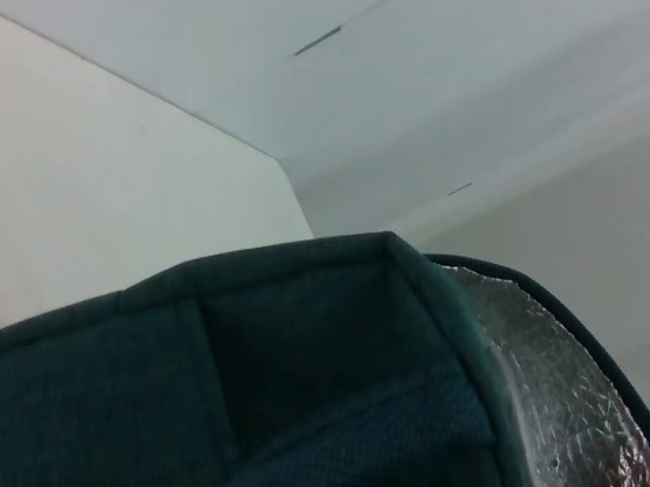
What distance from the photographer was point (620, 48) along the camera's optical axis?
0.962m

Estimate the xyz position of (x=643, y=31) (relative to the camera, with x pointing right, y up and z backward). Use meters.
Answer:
(0.352, 0.234, -0.940)

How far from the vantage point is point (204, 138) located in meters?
0.695

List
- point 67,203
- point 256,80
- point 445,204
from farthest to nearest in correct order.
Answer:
1. point 445,204
2. point 256,80
3. point 67,203

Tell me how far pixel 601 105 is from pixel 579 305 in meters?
0.463

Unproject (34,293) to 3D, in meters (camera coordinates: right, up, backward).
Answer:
(-0.130, -0.022, -0.371)

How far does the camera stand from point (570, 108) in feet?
3.650

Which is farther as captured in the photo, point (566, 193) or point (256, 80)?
point (566, 193)

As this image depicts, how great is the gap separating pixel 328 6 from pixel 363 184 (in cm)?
47.6

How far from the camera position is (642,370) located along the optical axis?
149.9 centimetres

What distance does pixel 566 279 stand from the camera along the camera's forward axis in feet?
4.957

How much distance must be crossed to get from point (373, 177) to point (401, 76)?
282 millimetres

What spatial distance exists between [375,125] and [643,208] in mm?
784

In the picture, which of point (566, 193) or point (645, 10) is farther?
point (566, 193)

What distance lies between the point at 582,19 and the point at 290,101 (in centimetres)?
31.2

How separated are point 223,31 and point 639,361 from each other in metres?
1.170

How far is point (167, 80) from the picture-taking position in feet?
2.020

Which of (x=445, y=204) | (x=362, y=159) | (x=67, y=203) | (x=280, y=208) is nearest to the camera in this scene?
(x=67, y=203)

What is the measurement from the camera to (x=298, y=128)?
0.807m

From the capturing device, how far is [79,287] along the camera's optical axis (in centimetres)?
40.7

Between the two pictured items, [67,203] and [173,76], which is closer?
[67,203]

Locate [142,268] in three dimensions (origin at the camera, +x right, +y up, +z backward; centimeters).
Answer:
(-10.6, -1.5, -47.9)

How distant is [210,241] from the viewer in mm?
599
